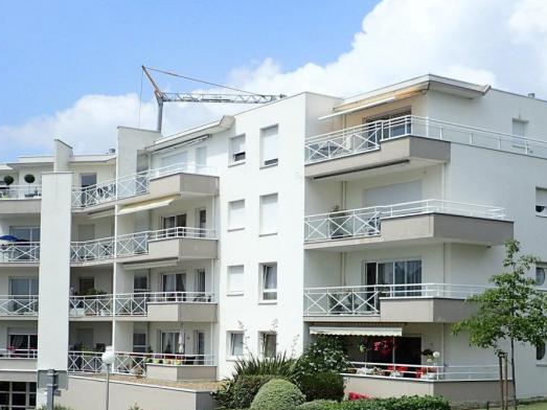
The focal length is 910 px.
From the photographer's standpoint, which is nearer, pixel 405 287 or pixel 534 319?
pixel 534 319

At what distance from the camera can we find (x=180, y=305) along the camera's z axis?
124ft

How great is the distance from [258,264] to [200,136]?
7266mm

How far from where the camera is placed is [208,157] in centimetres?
4079

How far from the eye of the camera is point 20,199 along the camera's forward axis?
47483 millimetres

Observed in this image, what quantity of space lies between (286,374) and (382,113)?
10685 millimetres

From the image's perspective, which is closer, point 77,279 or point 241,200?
point 241,200

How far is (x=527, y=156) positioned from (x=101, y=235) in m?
21.9

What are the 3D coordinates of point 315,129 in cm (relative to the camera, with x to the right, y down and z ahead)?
(151, -283, 3580)

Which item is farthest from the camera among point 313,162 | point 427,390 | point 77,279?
point 77,279

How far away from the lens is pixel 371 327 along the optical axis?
32620 millimetres

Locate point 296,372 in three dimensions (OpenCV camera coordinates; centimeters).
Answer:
(76, 553, 3016)

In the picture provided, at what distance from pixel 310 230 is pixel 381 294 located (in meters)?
3.64

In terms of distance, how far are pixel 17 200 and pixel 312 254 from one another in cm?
1961

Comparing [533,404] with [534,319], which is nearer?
[534,319]

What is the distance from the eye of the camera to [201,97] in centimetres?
6468

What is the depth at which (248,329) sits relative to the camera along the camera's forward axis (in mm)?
36825

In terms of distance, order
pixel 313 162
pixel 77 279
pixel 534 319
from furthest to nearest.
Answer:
pixel 77 279 → pixel 313 162 → pixel 534 319

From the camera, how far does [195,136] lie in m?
41.2

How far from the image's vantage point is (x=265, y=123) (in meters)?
37.7

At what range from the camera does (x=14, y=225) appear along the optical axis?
165ft

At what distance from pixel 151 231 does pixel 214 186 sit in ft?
16.4

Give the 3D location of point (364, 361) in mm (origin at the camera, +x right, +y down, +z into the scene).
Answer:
(3231, 5612, 33155)
